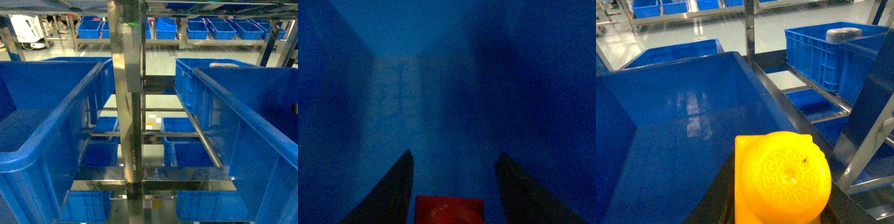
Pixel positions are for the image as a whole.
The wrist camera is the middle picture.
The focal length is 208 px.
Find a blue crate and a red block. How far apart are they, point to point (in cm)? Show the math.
Blue crate: at (420, 58), depth ≈ 35.9 cm
Red block: at (448, 212), depth ≈ 7.8 cm
Difference across the image ≈ 13.1 cm
Depth difference = 35.9 - 7.8 = 28.1 cm
Total distance = √(difference across the image² + depth difference²) = √(13.1² + 28.1²) = 31.0 cm
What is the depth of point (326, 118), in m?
0.28
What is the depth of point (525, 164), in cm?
25.1
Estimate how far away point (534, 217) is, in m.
0.07
